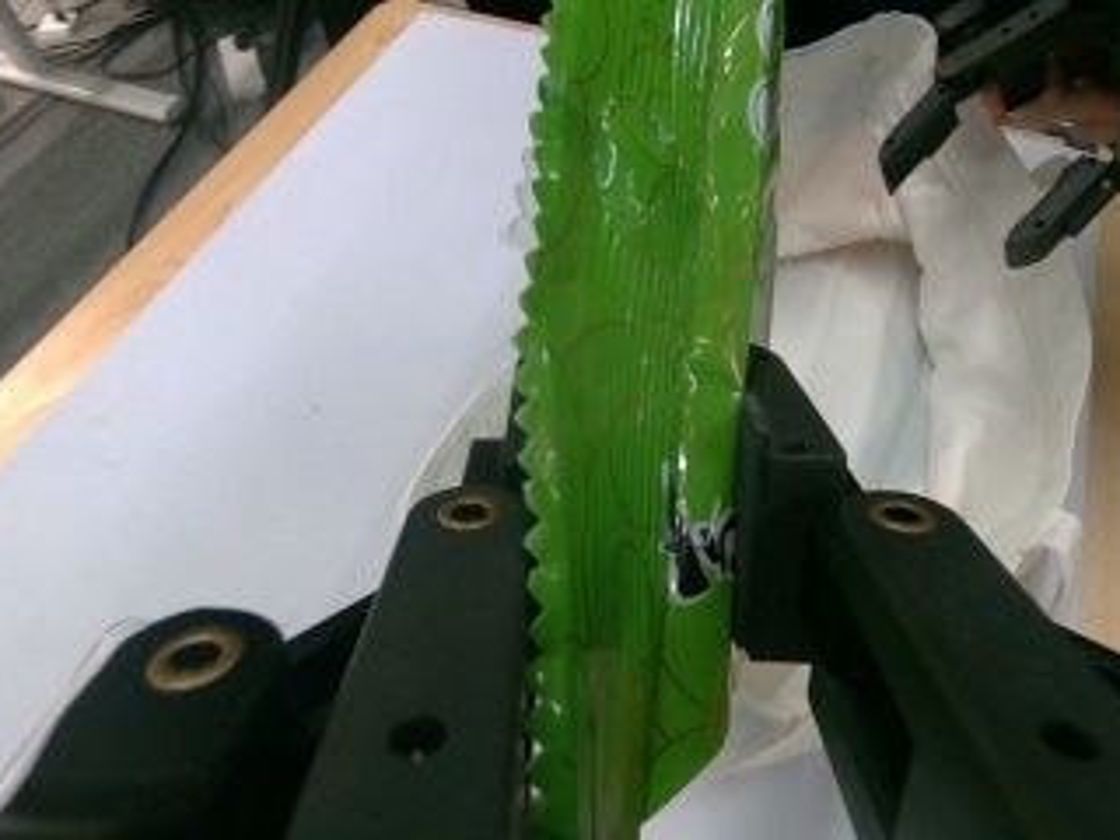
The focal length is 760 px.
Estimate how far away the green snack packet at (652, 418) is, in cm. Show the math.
Physical span ≈ 2.5 cm
Endpoints: (524, 409), (737, 425)
Apparent span = √((737 - 524)² + (425 - 409)²) = 214 px
Depth = focal length · physical span / apparent span = 760 · 2.5 / 214 = 8.9 cm
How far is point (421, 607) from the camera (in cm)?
6.4
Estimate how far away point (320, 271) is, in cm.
44.7
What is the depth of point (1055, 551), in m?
0.242
